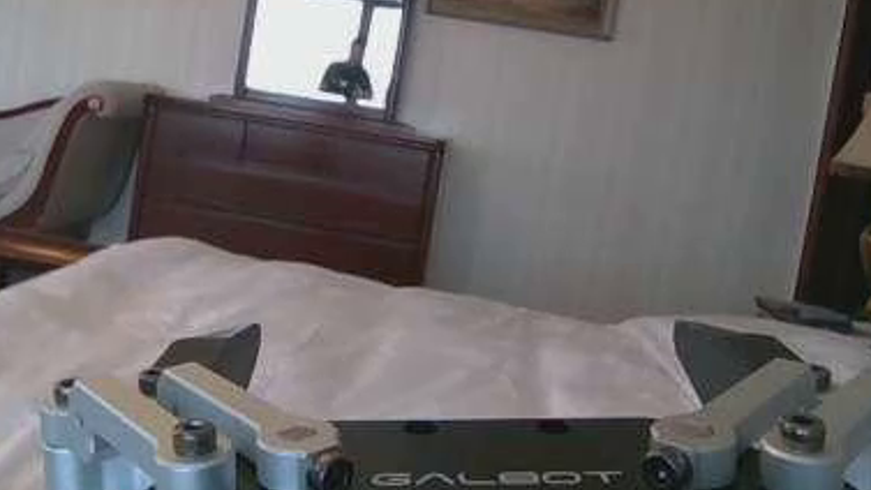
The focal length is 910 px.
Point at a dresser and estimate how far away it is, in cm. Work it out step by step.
Position in the image: (331, 190)
Opposite edges: (139, 158), (433, 211)
Size in the image = √((433 − 139)² + (211 − 158)²) = 299 px
Actual size ≈ 109.8 cm
Depth = focal length × actual size ÷ size in the image = 910 × 109.8 ÷ 299 = 334.2 cm
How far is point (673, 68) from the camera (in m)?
3.69
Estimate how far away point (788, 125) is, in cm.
367.8
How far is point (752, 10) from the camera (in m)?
3.67
